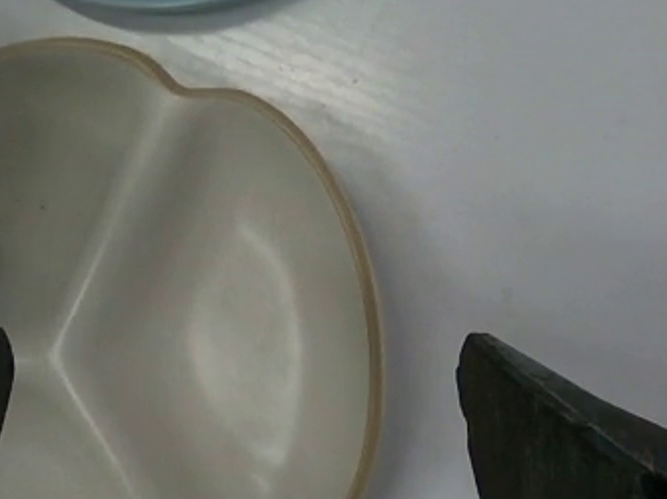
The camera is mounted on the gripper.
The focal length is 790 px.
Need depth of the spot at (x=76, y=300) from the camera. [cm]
26.8 cm
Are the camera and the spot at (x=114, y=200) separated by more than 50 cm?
nope
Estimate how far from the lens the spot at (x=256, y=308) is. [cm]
27.2 cm
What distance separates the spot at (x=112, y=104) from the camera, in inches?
9.9 in
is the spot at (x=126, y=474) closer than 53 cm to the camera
yep
